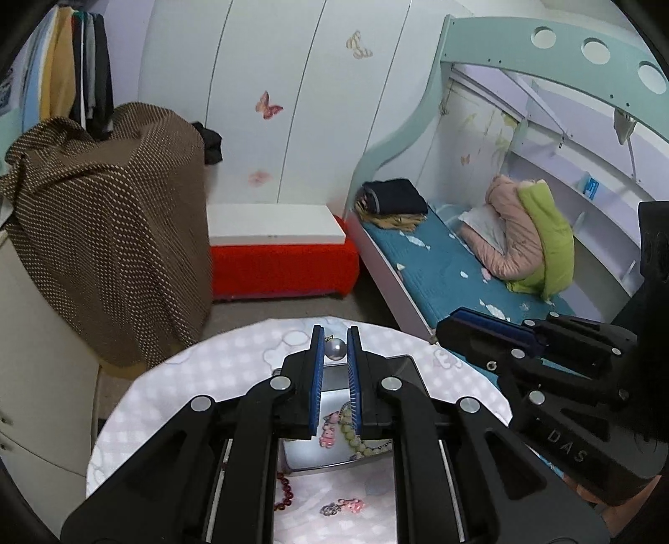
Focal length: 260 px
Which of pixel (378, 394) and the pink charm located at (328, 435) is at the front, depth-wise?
Closer: pixel (378, 394)
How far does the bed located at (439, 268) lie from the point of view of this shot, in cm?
Estimated at 104.6cm.
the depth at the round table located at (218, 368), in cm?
Somewhere near 25.6cm.
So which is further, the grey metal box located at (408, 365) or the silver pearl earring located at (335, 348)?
The grey metal box lies farther out.
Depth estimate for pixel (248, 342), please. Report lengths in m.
Somewhere near 0.295m.
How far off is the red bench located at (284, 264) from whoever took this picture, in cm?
Its depth is about 108.7cm.
